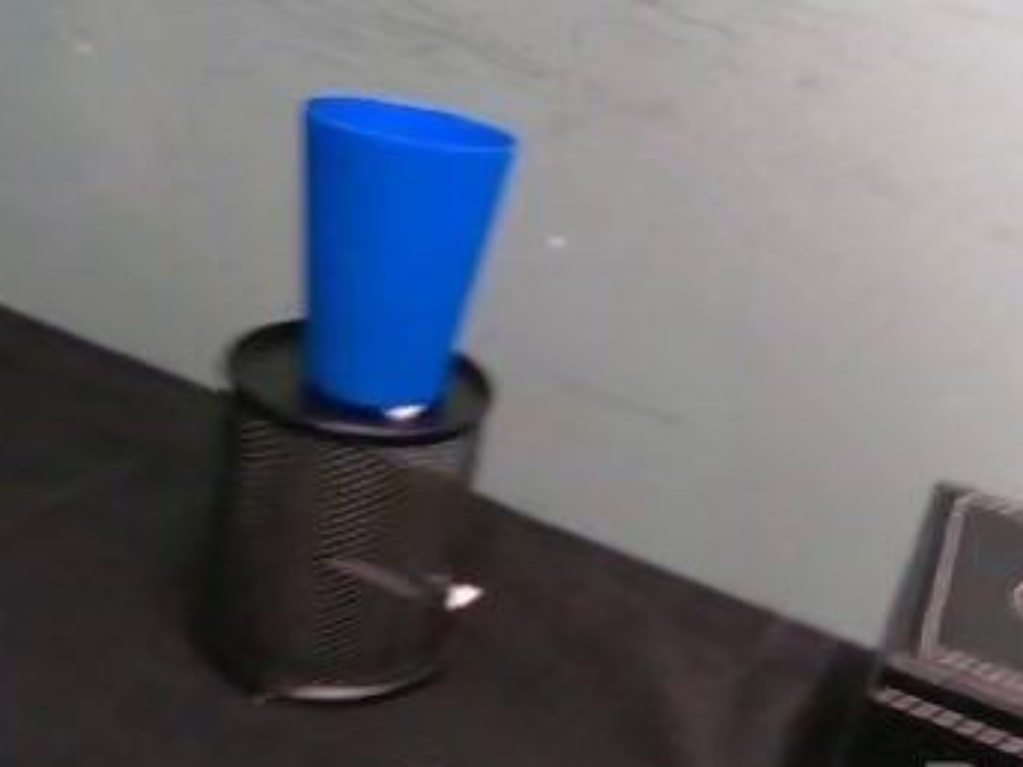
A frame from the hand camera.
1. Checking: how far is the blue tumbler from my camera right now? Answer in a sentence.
The image puts the blue tumbler at a depth of 0.315 m.
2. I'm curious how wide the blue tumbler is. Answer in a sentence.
The real-world width of the blue tumbler is close to 0.049 m.
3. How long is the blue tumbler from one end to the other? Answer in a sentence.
The physical length of the blue tumbler comes to roughly 0.096 m.
